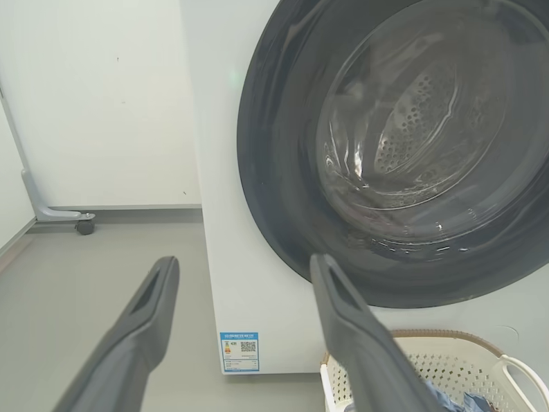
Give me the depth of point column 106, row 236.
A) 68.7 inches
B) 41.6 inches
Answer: B
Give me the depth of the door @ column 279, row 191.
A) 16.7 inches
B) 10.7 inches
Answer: A
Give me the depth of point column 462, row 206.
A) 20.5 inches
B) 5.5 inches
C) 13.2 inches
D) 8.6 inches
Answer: A
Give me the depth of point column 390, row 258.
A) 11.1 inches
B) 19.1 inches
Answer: B
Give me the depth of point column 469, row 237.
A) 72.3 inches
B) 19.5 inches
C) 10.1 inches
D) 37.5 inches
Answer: B
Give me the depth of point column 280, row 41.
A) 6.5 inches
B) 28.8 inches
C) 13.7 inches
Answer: C
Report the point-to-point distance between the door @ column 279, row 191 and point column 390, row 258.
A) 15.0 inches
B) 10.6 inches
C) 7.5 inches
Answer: C
